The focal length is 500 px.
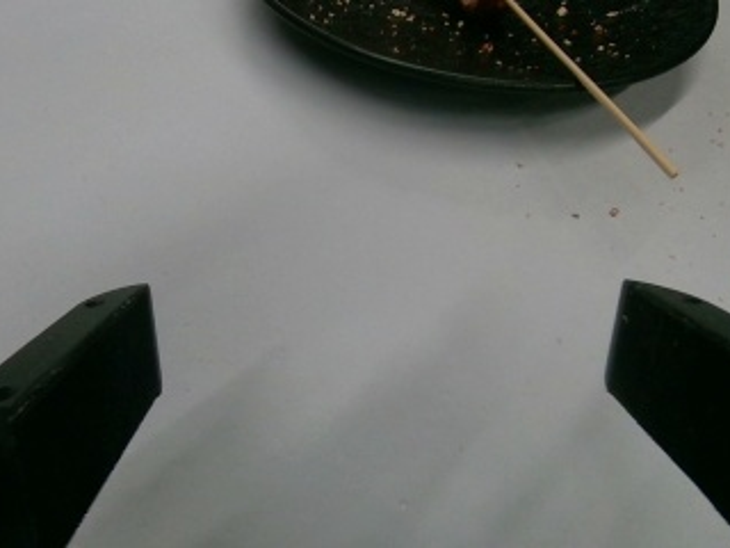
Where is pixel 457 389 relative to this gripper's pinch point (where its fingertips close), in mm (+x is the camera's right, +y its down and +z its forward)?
(22, 22, 15)

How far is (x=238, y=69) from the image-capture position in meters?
0.195

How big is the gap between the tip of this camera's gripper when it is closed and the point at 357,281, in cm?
3.1

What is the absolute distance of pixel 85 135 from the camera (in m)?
0.166

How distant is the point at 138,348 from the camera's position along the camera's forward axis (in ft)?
0.270

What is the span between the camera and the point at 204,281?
13.8cm

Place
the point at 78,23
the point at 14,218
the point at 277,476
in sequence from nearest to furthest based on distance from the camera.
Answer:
the point at 277,476, the point at 14,218, the point at 78,23

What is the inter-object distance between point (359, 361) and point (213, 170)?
0.271 ft

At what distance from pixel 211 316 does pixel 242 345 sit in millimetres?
13

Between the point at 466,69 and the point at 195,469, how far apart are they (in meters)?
0.152

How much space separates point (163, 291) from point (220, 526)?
0.063m

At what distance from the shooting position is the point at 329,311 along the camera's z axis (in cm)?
13.7

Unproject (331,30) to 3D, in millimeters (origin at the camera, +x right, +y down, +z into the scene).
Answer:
(-12, -86, 175)

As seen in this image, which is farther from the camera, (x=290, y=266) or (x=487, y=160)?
(x=487, y=160)

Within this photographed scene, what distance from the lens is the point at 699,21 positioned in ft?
0.673

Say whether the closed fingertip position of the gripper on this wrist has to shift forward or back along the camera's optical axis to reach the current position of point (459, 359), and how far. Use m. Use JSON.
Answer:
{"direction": "forward", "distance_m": 0.020}

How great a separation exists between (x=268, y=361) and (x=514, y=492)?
6.6 cm

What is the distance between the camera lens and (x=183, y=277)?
0.138 meters

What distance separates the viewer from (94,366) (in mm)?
68

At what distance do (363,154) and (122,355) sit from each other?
0.118 meters

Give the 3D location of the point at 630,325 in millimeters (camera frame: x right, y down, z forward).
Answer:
(48, 9, 92)

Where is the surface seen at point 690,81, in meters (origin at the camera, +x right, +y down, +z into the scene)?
(0.139, -0.083, 0.221)

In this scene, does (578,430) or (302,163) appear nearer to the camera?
(578,430)

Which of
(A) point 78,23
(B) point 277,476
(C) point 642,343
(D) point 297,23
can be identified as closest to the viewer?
(C) point 642,343

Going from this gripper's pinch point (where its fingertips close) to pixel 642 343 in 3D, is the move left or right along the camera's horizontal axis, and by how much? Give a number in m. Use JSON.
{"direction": "right", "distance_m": 0.046}

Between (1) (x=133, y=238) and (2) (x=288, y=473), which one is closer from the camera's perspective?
(2) (x=288, y=473)

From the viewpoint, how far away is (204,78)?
7.48 inches
